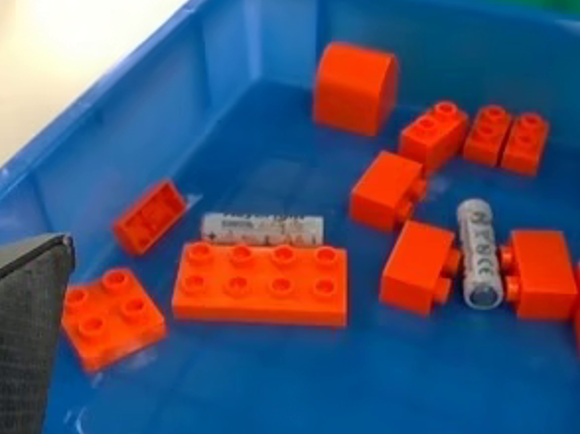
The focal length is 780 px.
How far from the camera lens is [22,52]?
0.421 metres

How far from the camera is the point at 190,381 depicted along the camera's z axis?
0.249 metres

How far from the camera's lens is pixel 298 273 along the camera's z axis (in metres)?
0.272

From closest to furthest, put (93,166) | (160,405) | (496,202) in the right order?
1. (160,405)
2. (93,166)
3. (496,202)

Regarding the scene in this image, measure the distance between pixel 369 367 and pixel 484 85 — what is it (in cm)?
15.5

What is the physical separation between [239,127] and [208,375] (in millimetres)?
138

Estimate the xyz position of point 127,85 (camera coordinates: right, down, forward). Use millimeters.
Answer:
(-61, -48, 285)

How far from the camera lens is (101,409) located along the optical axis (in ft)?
0.792

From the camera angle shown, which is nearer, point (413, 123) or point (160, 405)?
point (160, 405)

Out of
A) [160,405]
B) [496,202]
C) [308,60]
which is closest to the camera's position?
[160,405]

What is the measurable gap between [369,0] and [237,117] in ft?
0.260

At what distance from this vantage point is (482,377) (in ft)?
0.823

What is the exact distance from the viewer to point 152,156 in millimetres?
311

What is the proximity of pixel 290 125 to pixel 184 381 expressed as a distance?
5.74 inches

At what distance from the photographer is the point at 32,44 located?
1.407 ft

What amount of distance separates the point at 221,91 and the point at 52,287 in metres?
0.272

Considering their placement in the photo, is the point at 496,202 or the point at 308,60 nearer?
the point at 496,202

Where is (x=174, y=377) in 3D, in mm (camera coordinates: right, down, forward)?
(-38, 52, 250)

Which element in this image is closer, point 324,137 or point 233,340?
point 233,340

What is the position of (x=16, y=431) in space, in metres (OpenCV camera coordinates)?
(-0.029, 0.022, 0.080)

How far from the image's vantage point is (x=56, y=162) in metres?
0.252

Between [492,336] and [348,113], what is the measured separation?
0.415ft

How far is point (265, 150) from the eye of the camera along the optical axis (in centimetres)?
34.1
